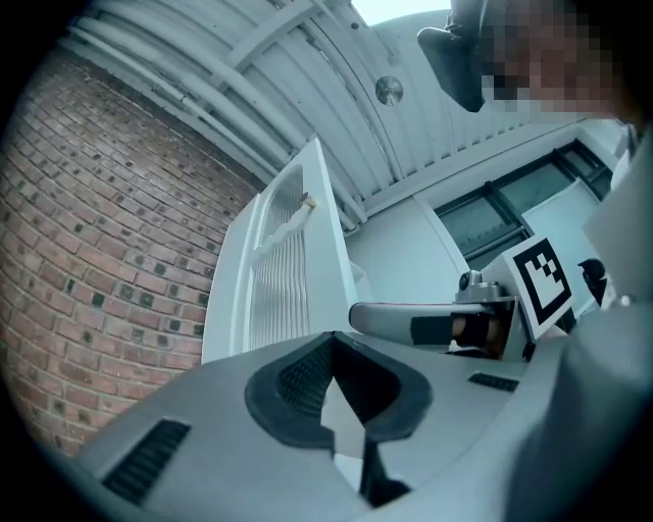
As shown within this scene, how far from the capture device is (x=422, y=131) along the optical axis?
1.12 metres

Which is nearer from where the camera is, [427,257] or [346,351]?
[346,351]

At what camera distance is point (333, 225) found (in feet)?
0.63

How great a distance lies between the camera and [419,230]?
1.41 metres

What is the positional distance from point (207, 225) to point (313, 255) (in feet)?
2.26

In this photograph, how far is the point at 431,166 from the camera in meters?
1.44

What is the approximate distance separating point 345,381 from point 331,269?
0.359 ft

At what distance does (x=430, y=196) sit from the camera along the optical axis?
146.9cm

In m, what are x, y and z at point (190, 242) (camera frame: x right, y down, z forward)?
(-0.566, -0.067, 0.505)

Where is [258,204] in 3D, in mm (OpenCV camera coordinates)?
(-239, -185, 485)

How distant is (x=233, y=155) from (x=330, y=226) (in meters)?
1.19

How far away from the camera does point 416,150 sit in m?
1.30

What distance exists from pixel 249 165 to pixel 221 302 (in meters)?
1.06

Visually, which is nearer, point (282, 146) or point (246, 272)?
point (246, 272)

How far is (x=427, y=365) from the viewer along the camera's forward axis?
5.8cm

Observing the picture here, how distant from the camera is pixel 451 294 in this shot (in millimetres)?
1040

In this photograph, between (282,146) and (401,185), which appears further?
(401,185)

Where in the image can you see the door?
(287,276)
